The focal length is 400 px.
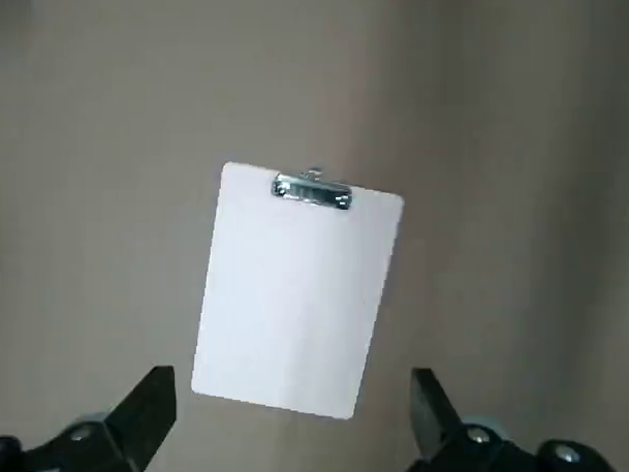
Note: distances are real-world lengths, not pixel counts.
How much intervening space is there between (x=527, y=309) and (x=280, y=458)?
1.259 feet

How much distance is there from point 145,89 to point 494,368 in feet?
1.822

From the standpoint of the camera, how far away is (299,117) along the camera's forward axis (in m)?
0.473

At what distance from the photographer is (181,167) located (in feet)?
1.587

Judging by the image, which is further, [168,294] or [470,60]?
[168,294]

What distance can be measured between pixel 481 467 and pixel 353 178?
417 mm

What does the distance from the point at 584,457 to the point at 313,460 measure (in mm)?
528

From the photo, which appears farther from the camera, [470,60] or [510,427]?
[510,427]

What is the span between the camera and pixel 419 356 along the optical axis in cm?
51.5

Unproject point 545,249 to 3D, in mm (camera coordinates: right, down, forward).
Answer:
(287, 17, 492)

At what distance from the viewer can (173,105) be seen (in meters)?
0.473

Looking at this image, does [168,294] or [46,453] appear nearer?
[46,453]

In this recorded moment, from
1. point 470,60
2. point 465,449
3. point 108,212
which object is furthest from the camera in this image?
point 108,212

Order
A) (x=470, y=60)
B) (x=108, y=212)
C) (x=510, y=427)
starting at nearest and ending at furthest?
(x=470, y=60), (x=108, y=212), (x=510, y=427)

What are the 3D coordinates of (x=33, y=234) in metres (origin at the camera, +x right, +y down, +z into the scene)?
(-0.352, -0.001, 0.499)

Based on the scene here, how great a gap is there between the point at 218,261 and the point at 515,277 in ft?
1.222

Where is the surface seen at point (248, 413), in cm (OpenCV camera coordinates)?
(-8.9, 23.9, 53.2)

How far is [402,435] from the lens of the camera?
1.748ft

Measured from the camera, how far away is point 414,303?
19.86 inches

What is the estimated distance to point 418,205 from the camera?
486mm

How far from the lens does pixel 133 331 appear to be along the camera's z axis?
51.6cm

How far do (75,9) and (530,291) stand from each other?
25.05 inches

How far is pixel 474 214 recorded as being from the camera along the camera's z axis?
48.6cm
